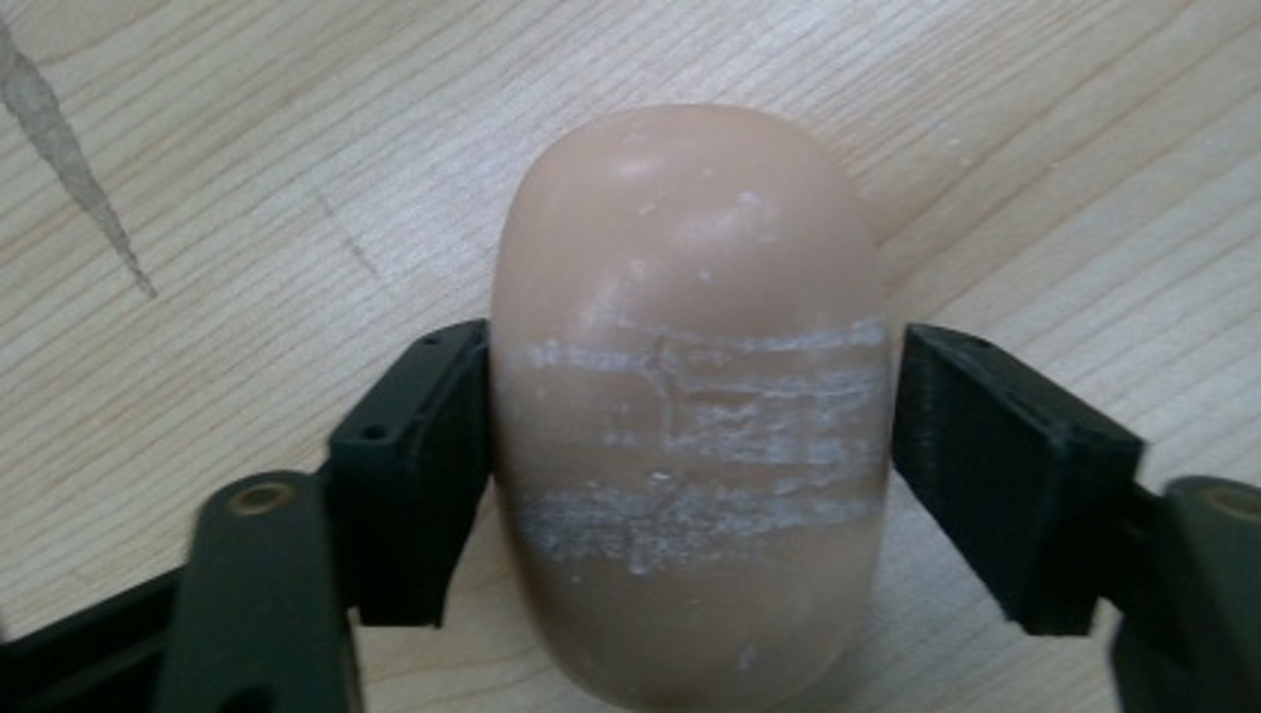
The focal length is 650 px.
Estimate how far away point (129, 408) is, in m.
0.12
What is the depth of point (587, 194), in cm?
7.6
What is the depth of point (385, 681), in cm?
12.1
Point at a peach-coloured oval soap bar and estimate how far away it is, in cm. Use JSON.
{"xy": [688, 346], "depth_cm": 7.2}
